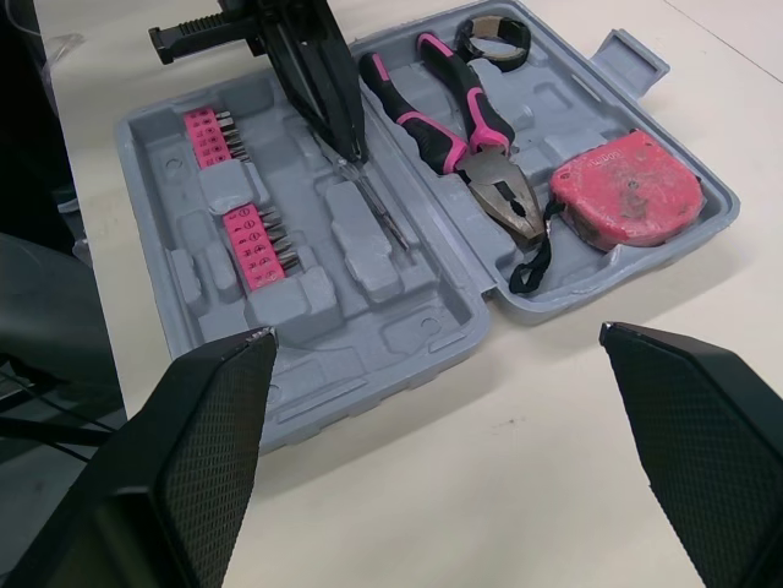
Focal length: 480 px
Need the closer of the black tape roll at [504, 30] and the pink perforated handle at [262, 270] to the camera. pink perforated handle
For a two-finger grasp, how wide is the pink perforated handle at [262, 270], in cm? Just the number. 1.5
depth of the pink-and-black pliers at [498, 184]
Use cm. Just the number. 22.8
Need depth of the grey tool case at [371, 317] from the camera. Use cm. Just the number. 20.5
